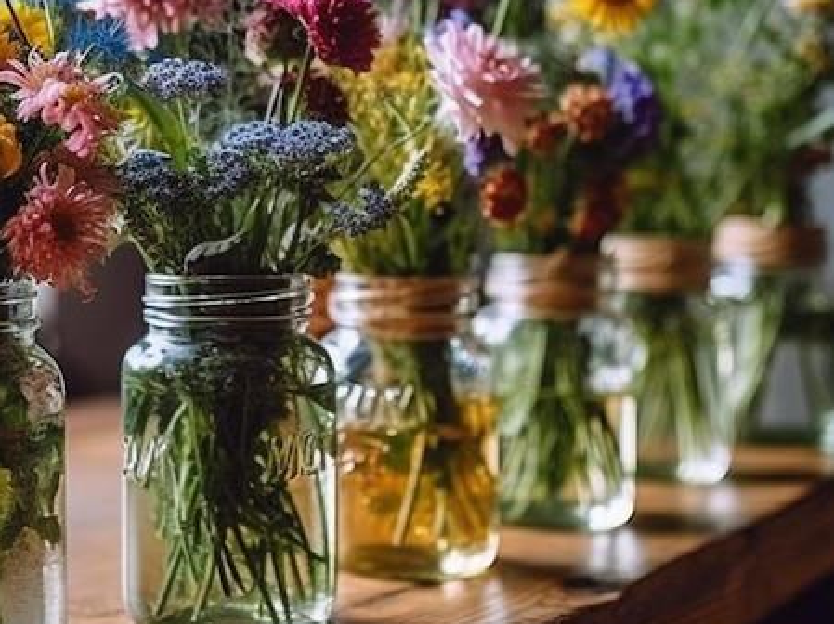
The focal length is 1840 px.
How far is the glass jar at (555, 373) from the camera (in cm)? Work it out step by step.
Opposite edges: (539, 253), (579, 530)
True span: about 21.1 cm
Apparent span = sqrt((579 - 539)^2 + (530 - 253)^2) = 280 px
Depth = focal length * true span / apparent span = 1840 * 21.1 / 280 = 138.7 cm
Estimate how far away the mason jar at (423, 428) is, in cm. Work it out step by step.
Opposite edges: (402, 276), (425, 582)
True span: about 19.9 cm
Apparent span = sqrt((425 - 402)^2 + (582 - 276)^2) = 307 px
Depth = focal length * true span / apparent span = 1840 * 19.9 / 307 = 119.3 cm
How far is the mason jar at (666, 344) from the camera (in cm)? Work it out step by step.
Opposite edges: (652, 233), (684, 482)
True span: about 21.9 cm
Apparent span = sqrt((684 - 652)^2 + (482 - 233)^2) = 251 px
Depth = focal length * true span / apparent span = 1840 * 21.9 / 251 = 160.5 cm
